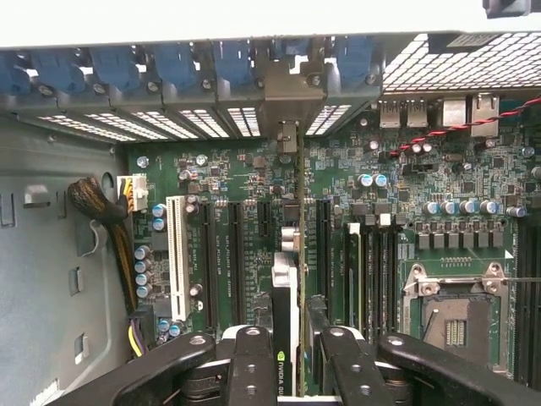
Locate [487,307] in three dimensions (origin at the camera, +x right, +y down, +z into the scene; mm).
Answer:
(157, 72, 238)

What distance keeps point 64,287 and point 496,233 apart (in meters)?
0.274

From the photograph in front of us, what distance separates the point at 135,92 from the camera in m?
0.125

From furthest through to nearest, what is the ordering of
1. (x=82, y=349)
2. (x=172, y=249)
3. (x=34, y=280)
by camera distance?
(x=172, y=249) → (x=82, y=349) → (x=34, y=280)

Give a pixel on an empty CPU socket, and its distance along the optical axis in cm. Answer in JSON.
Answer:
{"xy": [456, 313], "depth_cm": 23.8}

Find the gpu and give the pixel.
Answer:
(287,278)

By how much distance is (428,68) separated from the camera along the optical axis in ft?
0.519

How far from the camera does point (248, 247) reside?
0.238m

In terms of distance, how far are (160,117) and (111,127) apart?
0.035 m

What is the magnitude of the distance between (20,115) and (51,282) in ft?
0.265

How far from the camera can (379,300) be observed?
0.237m

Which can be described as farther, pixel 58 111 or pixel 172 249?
pixel 172 249

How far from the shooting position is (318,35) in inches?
3.31

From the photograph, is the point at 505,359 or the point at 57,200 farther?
the point at 505,359

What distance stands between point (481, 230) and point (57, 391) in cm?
27.7

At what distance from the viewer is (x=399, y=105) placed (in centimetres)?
21.5

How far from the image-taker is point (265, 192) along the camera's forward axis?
0.235 metres

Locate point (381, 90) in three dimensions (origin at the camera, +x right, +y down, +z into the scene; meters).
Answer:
(0.042, -0.044, 0.125)

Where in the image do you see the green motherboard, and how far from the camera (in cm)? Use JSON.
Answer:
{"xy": [220, 170], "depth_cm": 23.5}

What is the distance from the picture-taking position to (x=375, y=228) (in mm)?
226
